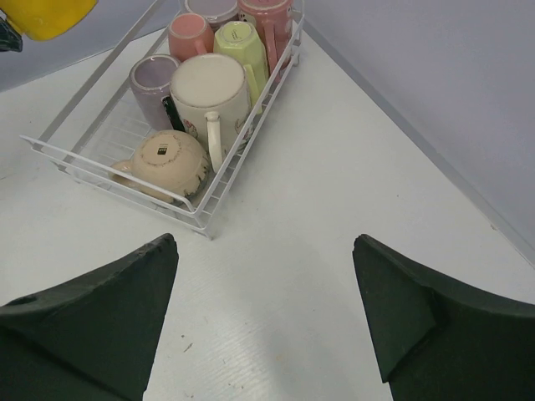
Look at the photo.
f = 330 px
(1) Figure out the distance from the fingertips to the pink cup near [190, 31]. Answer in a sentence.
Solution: I'd put it at 43.9 cm.
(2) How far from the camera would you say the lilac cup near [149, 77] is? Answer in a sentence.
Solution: Its depth is about 46.3 cm.
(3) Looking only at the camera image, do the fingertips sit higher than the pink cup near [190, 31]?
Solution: No.
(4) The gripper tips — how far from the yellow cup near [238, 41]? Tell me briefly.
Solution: Close to 38.9 cm.
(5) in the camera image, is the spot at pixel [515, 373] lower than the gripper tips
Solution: Yes.
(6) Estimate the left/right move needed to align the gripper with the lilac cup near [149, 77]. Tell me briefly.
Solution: For the lilac cup near [149, 77]: 17.1 cm to the left.
